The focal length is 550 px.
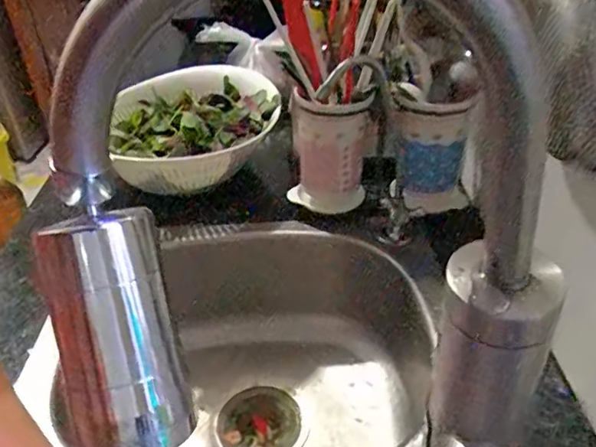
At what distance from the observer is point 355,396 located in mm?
626

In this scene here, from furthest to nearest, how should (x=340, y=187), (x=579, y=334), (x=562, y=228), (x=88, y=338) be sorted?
(x=340, y=187) → (x=579, y=334) → (x=562, y=228) → (x=88, y=338)

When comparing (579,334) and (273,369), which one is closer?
(579,334)

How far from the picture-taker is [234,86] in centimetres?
81.5

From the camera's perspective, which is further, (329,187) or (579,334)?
(329,187)

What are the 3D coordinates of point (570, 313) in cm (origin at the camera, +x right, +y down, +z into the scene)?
(24.4, 8.1, 48.8)

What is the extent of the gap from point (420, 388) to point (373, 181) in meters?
0.250

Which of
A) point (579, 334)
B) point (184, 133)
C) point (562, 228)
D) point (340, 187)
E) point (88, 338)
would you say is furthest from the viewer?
point (184, 133)

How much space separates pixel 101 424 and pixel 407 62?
522 millimetres

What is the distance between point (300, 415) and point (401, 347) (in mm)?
138

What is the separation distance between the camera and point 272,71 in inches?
35.67

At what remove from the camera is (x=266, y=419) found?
635 millimetres

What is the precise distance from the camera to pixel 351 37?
1.923ft

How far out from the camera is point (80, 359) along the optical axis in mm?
221

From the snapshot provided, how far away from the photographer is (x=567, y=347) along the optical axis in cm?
52.0

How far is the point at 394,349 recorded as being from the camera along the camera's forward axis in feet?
2.058

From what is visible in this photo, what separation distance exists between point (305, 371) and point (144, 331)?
17.89 inches

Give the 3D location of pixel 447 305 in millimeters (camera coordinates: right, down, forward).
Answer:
(159, 87, 578)

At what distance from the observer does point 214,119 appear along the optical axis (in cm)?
71.6

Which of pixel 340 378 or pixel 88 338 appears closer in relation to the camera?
pixel 88 338

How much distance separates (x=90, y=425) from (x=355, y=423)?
1.398 ft

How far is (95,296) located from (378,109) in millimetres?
455

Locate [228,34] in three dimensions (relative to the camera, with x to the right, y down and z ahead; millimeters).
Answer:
(-120, -328, 943)
